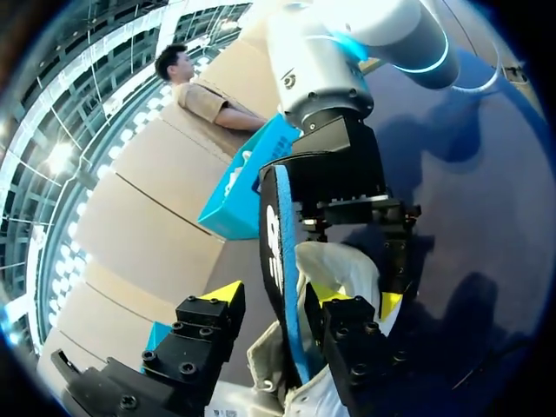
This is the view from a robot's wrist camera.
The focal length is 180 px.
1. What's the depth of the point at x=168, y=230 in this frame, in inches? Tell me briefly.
Looking through the camera, the point at x=168, y=230 is about 59.0 inches away.
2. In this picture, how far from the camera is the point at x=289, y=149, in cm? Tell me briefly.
The distance between the lens and the point at x=289, y=149 is 51.6 centimetres.
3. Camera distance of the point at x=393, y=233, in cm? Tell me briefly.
The range from the camera to the point at x=393, y=233 is 11.7 centimetres.
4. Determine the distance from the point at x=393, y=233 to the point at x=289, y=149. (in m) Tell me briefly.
The straight-line distance between the point at x=393, y=233 and the point at x=289, y=149 is 0.449 metres.
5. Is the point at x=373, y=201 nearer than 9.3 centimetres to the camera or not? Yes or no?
no
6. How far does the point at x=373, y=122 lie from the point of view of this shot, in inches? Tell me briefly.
The point at x=373, y=122 sits 13.5 inches from the camera.
